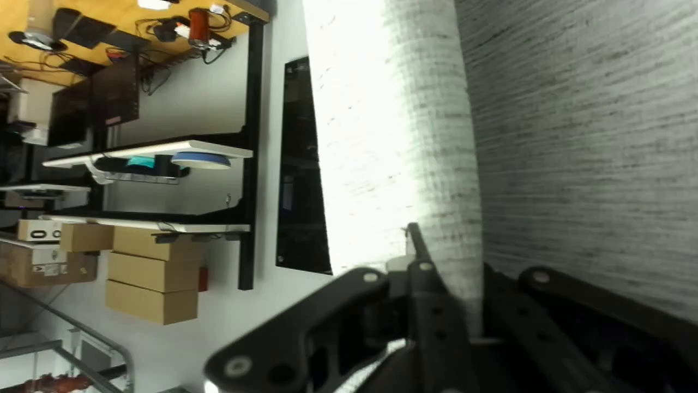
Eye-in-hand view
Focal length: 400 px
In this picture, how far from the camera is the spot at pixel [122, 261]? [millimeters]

Its depth is about 1939 mm.

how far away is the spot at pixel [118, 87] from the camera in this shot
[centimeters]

The camera is 220.7 cm from the spot at pixel [118, 87].

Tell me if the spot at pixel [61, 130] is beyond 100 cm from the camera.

yes

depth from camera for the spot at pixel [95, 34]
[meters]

Estimated at 2.192 m.

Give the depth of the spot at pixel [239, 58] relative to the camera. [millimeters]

About 2155 mm from the camera.

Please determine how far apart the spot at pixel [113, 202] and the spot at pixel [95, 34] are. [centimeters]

109.6 cm

